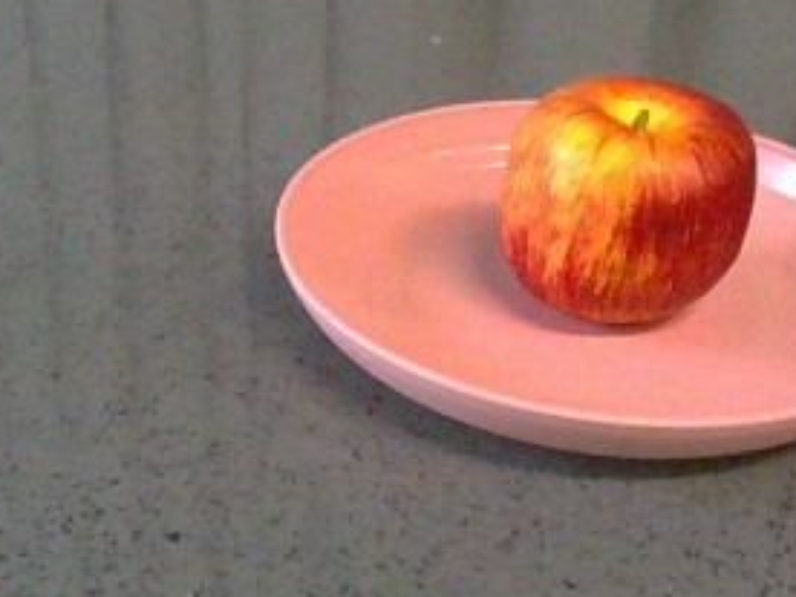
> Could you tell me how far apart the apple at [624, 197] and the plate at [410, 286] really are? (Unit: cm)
Roughly 7.7 centimetres in a straight line.
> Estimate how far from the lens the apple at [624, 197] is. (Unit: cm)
Close to 30.2 centimetres.
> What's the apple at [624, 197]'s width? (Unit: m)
0.068 metres or so.
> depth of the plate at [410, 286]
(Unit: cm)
It's about 35.3 centimetres away.
